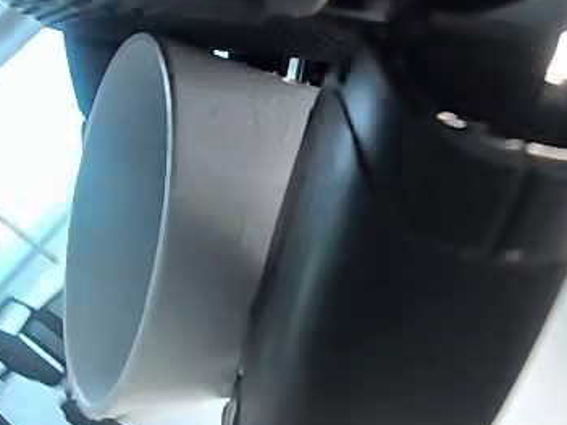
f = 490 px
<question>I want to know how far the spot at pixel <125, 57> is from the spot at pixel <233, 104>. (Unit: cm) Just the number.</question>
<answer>4.1</answer>
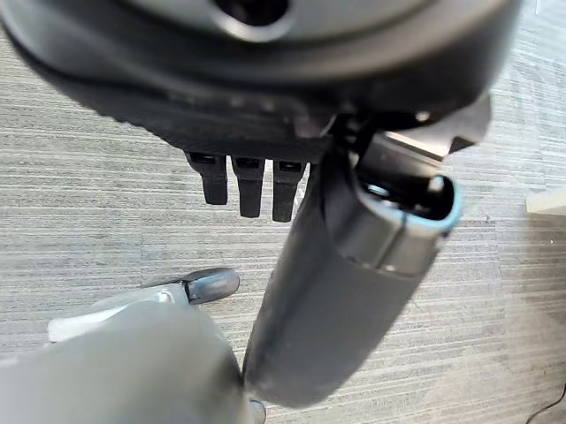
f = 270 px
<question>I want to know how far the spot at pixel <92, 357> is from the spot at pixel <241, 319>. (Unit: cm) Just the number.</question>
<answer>57.4</answer>
